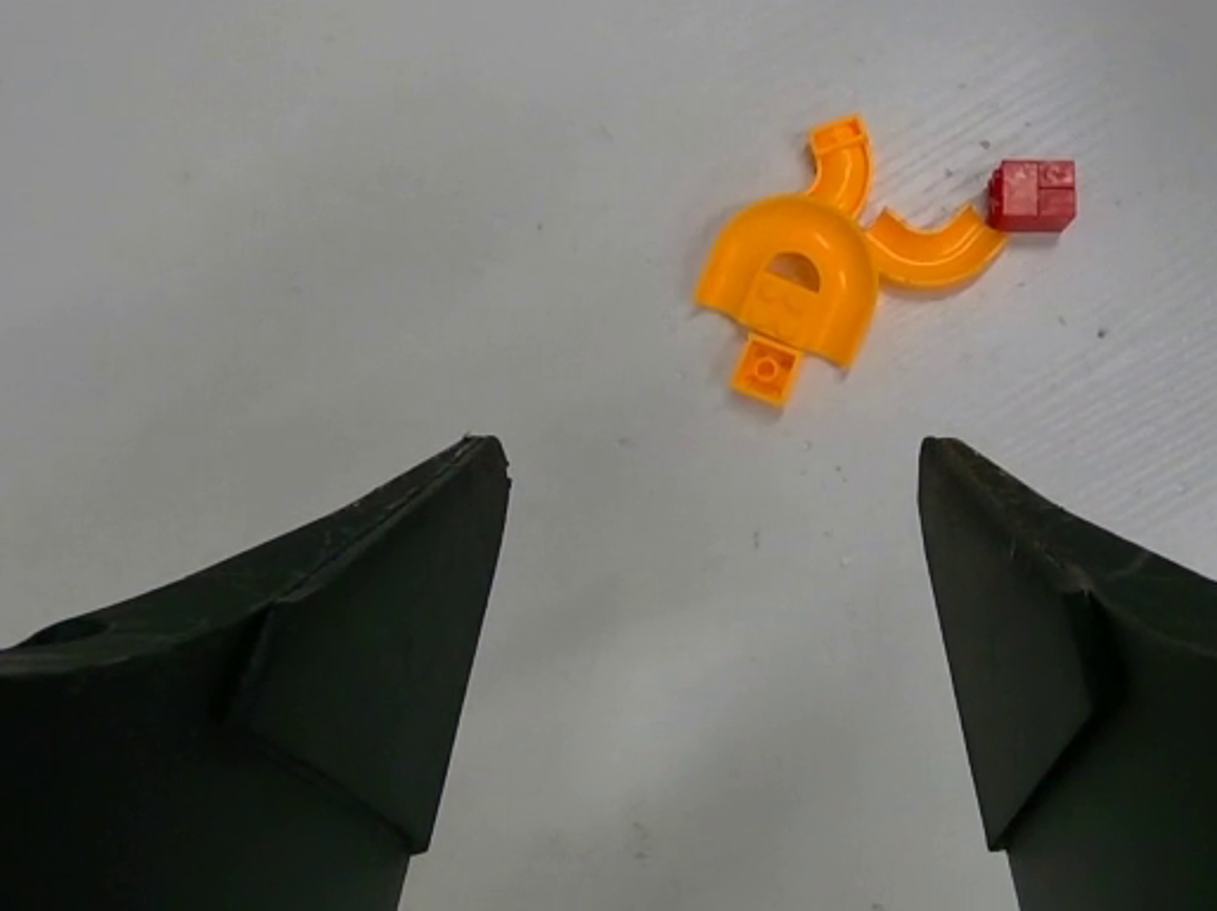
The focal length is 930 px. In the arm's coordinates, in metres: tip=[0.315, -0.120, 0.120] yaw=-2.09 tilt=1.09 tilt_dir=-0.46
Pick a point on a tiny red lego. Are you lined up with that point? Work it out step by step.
Tiny red lego: pixel (1031, 195)
Spot straight below the gripper: (761, 492)
Offset right in the image ≈ 0.074 m
Offset up in the image ≈ 0.077 m
Image right, in the arm's axes = (cos(yaw), sin(yaw)) = (cos(-2.09), sin(-2.09)) = (-0.496, -0.868)
Image up, in the arm's axes = (-sin(yaw), cos(yaw)) = (0.868, -0.496)
Move = offset right × image right + offset up × image up = 0.074 × (-0.496, -0.868) + 0.077 × (0.868, -0.496) = (0.030, -0.102) m
Goal = tip + move = (0.315, -0.120) + (0.030, -0.102) = (0.345, -0.222) m
Distance to move = √(0.030² + (-0.102)²) = 0.106 m
Lined up (within 0.02 m)? 0.106 ≥ 0.02, so no
